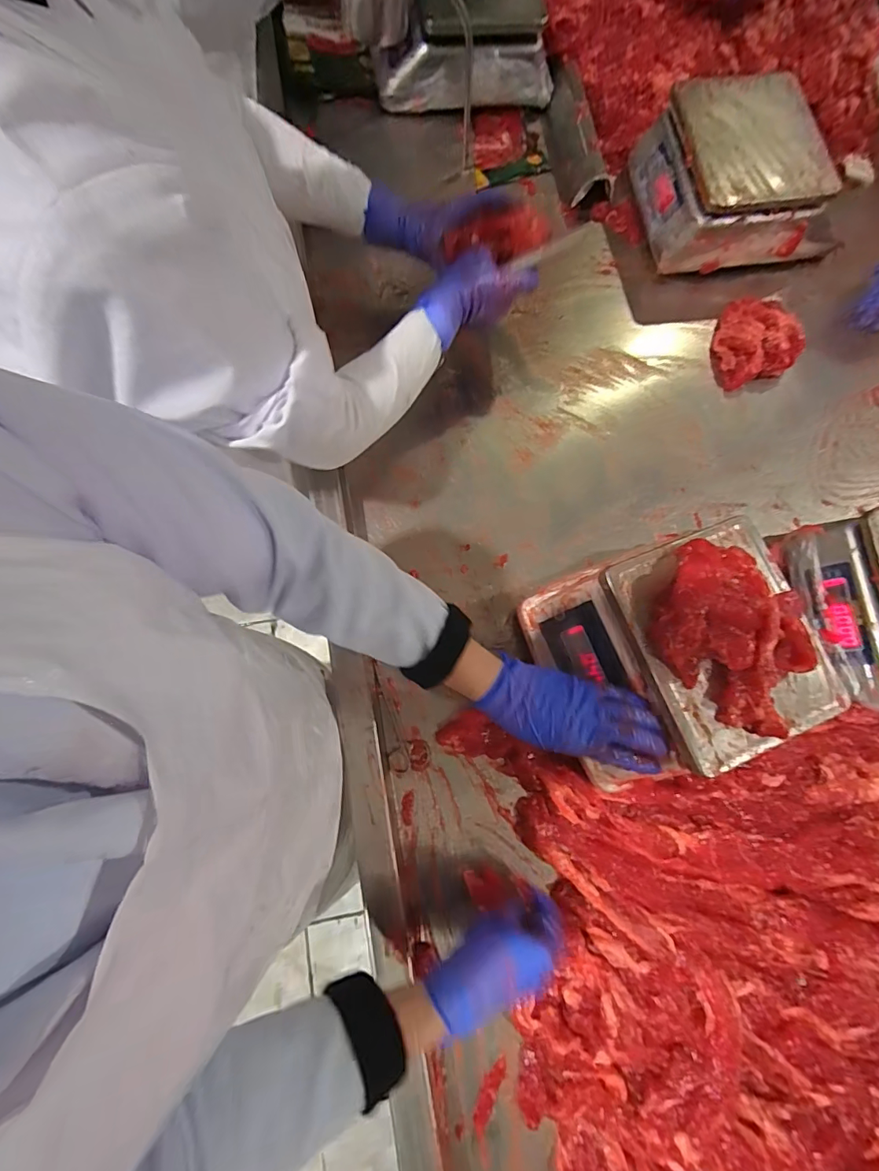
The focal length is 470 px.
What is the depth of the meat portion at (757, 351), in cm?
68.2
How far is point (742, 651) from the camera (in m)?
0.404
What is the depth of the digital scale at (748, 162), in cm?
70.7
